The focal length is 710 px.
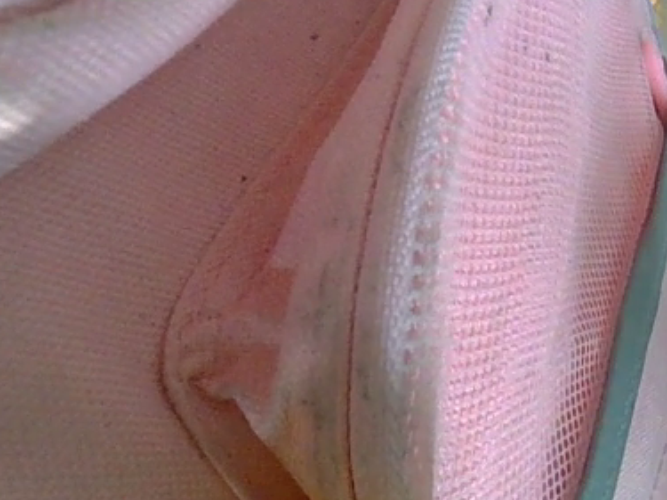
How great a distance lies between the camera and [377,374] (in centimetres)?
7.1

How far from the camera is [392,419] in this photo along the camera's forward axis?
0.07m

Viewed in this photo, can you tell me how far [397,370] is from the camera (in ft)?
0.23

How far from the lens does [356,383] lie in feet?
0.23
